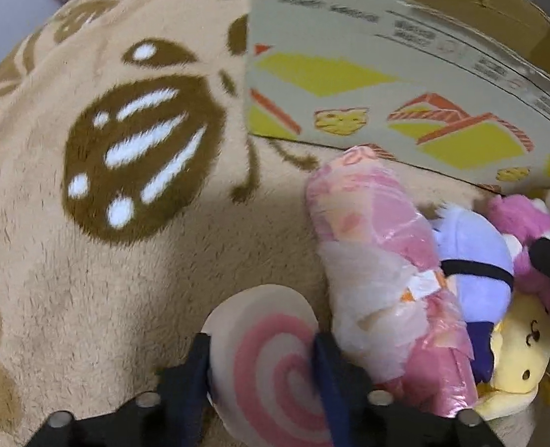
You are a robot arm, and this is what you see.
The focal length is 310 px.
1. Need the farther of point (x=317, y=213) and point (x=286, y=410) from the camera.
point (x=317, y=213)
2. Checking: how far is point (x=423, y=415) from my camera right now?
65 mm
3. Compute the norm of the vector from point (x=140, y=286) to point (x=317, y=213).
98 mm
